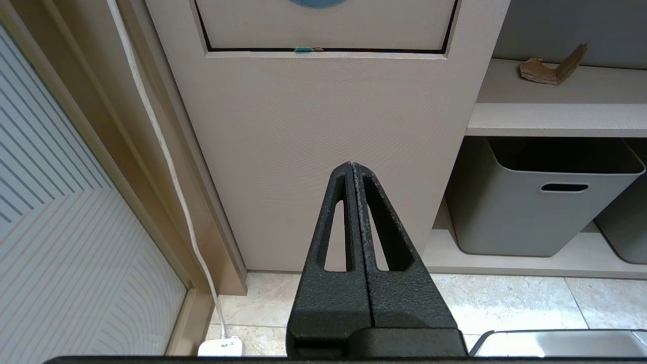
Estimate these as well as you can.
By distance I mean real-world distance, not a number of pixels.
The direct distance between the point at (94, 134) and the point at (39, 285) works out to 19.3 centimetres.
Measured point to point, the point at (229, 78) and the point at (292, 274) are 55.1 centimetres apart.
Straight-line distance, the point at (632, 109) to the point at (465, 284): 47.1 centimetres.
Looking through the camera, the point at (114, 274) is about 50.5 centimetres away.
Of the two, the point at (465, 284) and the point at (39, 285), the farther is the point at (465, 284).
From the viewpoint, the point at (292, 274) is farther than the point at (229, 78) by approximately 39.9 centimetres.
